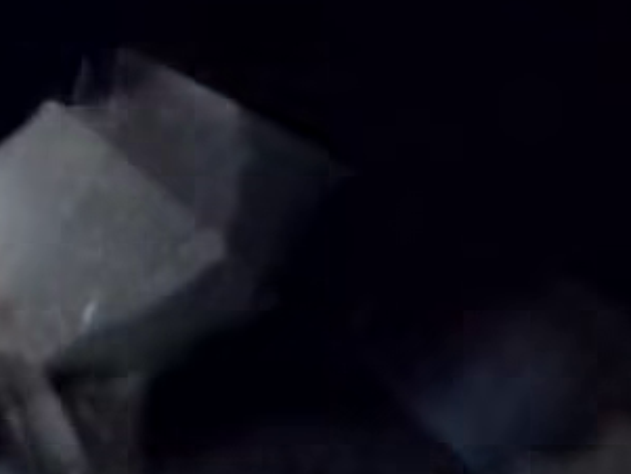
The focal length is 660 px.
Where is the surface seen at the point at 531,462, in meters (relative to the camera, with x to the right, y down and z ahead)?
(0.024, 0.025, 0.079)

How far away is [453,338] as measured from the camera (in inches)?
3.40

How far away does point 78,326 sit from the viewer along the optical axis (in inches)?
4.29

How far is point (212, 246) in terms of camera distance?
108 mm

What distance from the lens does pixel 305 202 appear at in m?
0.101

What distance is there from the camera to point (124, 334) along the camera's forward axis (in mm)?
105

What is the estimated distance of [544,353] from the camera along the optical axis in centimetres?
8.4

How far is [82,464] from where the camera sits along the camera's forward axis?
95 millimetres

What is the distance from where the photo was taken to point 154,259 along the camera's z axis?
110mm

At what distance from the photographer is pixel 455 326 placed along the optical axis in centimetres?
8.7
